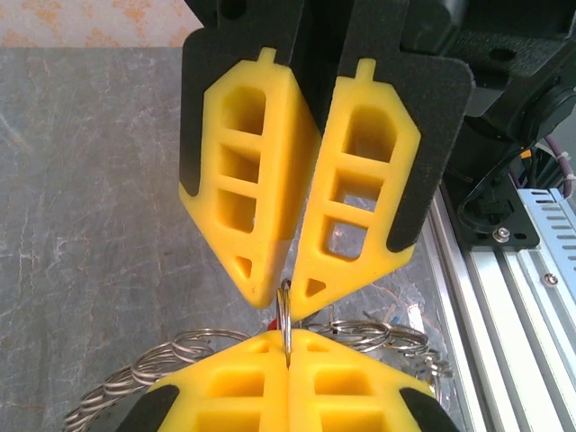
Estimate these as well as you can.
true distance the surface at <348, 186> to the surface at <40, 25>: 701 millimetres
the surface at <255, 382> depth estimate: 73 millimetres
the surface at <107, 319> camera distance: 282 millimetres
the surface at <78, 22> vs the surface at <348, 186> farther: the surface at <78, 22>
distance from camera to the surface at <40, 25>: 567 millimetres
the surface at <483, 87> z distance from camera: 101 millimetres
